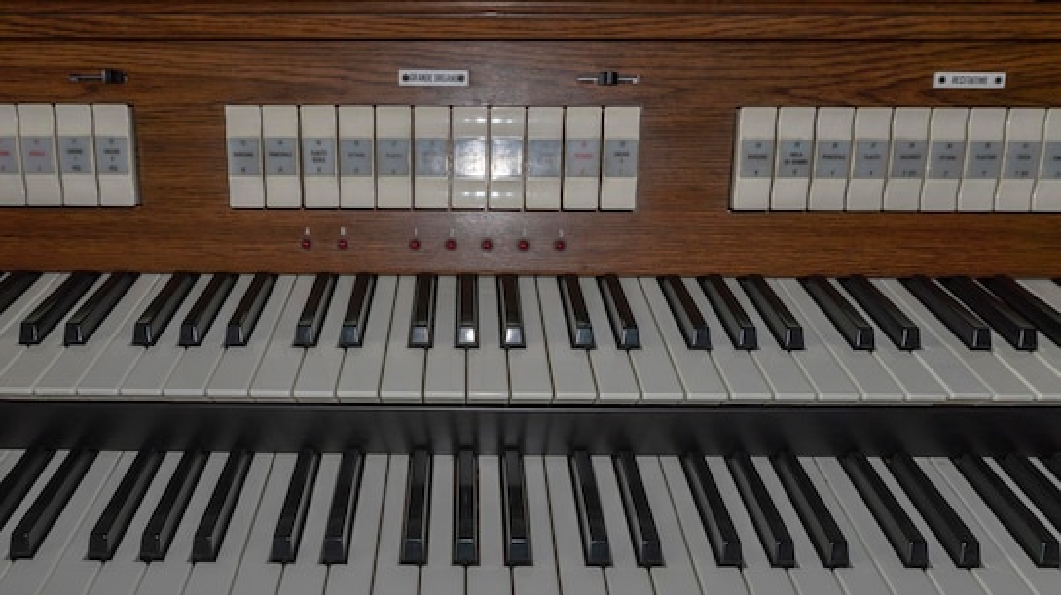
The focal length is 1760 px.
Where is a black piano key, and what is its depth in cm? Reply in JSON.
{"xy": [294, 510], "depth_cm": 96.2}
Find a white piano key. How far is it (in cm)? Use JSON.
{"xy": [542, 568], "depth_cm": 93.1}
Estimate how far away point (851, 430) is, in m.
1.005
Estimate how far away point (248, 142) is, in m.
1.092
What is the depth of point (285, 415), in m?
1.000
